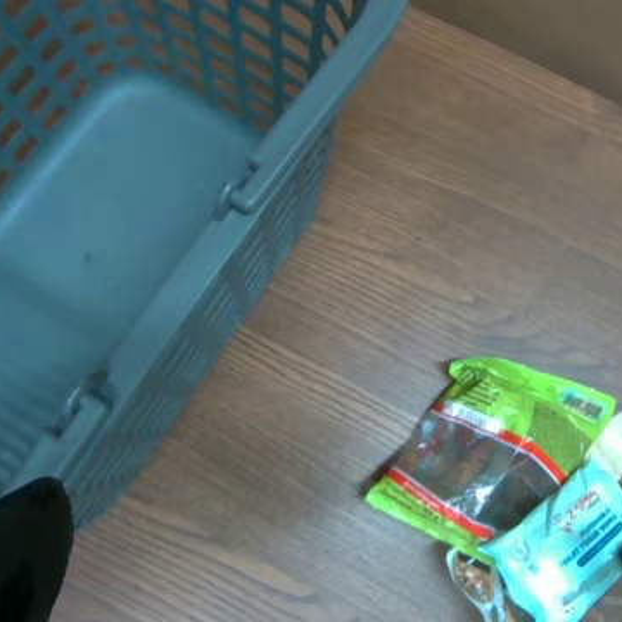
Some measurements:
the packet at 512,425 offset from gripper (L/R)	right 119 millimetres
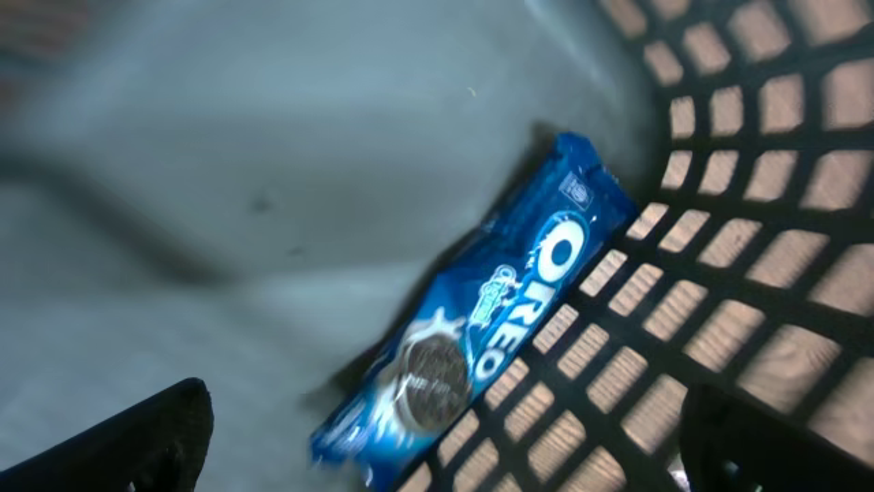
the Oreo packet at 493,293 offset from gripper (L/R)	right 26 millimetres
